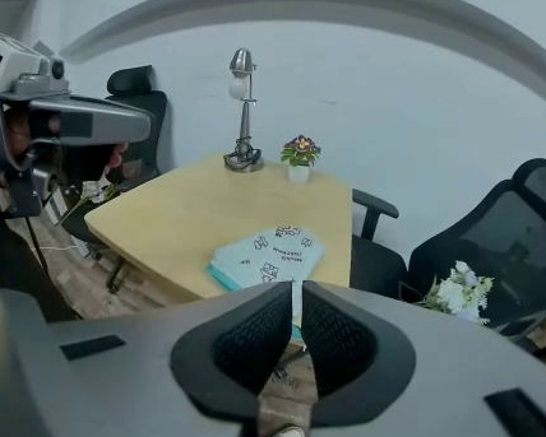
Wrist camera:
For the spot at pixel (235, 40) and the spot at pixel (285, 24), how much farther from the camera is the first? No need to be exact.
9 centimeters.
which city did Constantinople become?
Constantinople became Istanbul, in modern-day Turkey.
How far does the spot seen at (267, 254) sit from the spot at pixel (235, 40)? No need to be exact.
96 centimeters.
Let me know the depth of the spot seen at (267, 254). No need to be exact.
30 centimeters.
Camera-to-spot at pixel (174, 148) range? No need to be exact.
110 centimeters.
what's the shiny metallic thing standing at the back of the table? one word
Lamp
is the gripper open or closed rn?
Slightly open
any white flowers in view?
Yes, there are
